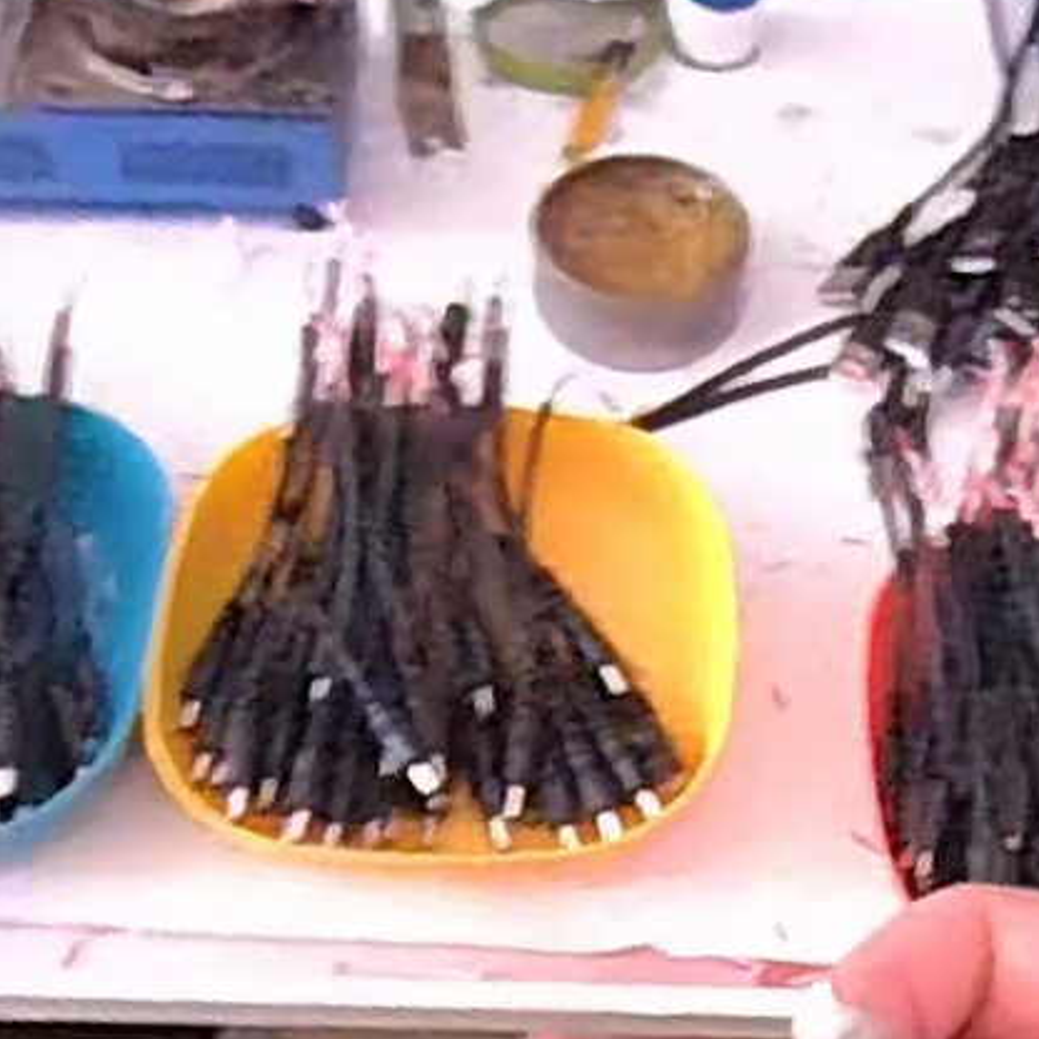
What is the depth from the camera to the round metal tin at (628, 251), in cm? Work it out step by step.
Edge pixels: (532, 259), (751, 259)
Physical size across the view: about 6.5 cm
Size in the image = 751 - 532 = 219 px
Focal length: about 1820 px
Depth = focal length * physical size / size in the image = 1820 * 6.5 / 219 = 54.0 cm
